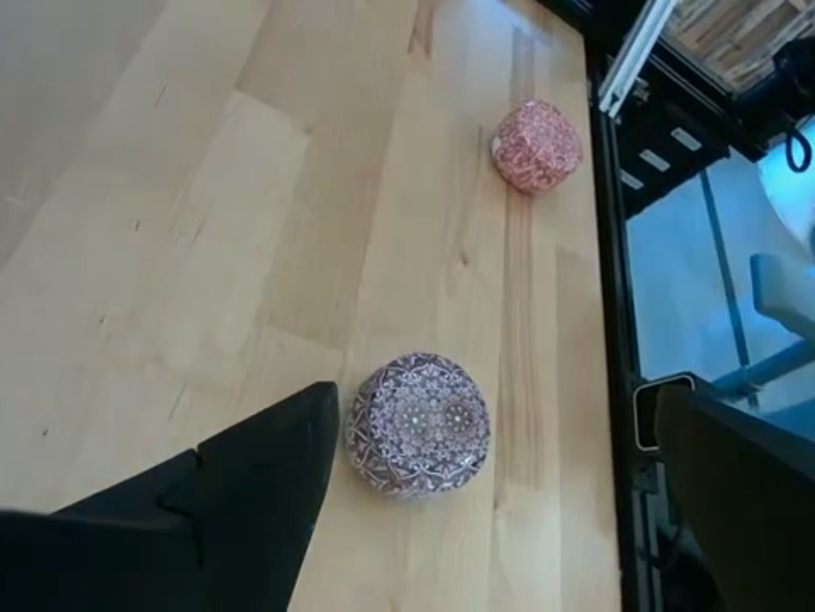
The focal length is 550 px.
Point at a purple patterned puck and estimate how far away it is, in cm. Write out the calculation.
Position in the image: (418, 415)
Endpoints: (346, 446), (485, 406)
Span in the image = √((485 − 346)² + (446 − 406)²) = 145 px
Physical span ≈ 6.6 cm
Distance = focal length × physical span / span in the image = 550 × 6.6 / 145 = 25.0 cm
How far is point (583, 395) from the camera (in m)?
0.36
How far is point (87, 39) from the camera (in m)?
0.27
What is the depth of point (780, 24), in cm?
315.3
